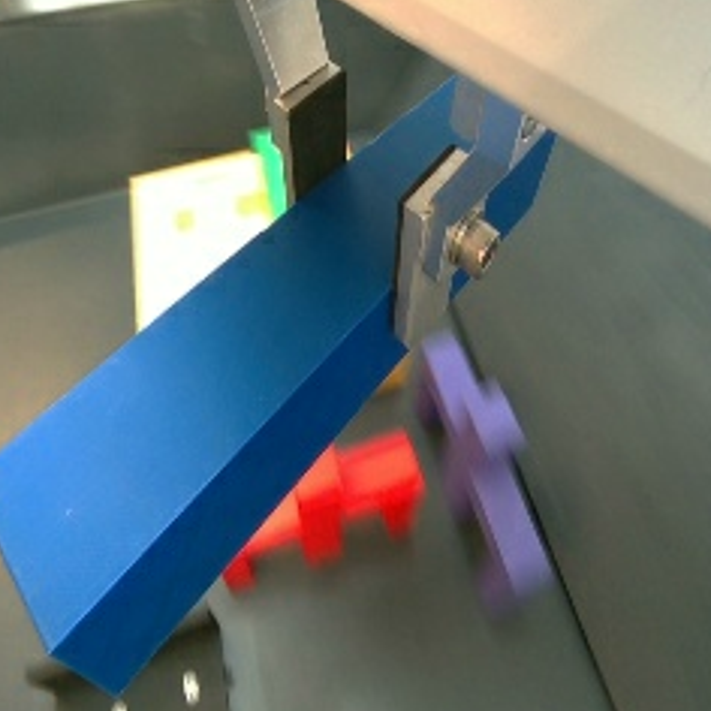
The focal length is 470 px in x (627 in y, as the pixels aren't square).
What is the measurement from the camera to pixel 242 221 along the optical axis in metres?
0.479

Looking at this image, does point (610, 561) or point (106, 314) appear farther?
point (106, 314)

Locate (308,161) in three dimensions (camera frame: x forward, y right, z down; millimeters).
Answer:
(158, -16, -49)

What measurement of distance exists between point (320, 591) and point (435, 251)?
30.5 centimetres

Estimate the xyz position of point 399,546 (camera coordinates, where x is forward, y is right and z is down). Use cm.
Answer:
(39.7, 3.7, 12.1)

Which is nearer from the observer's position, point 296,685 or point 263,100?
point 296,685

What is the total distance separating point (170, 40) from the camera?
501mm

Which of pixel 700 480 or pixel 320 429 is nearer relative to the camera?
pixel 320 429

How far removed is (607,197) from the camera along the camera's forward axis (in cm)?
40.6

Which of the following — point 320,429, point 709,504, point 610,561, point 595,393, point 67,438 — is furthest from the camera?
point 595,393

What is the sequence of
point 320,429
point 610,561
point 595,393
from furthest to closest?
point 595,393 → point 610,561 → point 320,429

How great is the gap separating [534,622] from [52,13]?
24.40 inches

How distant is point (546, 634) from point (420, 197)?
0.348 meters

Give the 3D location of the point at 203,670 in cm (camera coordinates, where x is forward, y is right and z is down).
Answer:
(34.1, -11.3, 17.6)

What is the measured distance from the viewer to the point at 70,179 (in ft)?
1.787

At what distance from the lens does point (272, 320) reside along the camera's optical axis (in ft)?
0.417

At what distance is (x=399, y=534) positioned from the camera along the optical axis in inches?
15.77

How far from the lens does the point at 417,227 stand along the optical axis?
117 mm

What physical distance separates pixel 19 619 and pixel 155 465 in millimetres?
358

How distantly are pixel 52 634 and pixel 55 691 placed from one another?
31.1 centimetres

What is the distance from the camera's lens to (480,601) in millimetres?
380

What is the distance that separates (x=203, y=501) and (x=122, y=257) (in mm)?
487

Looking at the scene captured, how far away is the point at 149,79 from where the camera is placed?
51.5 cm
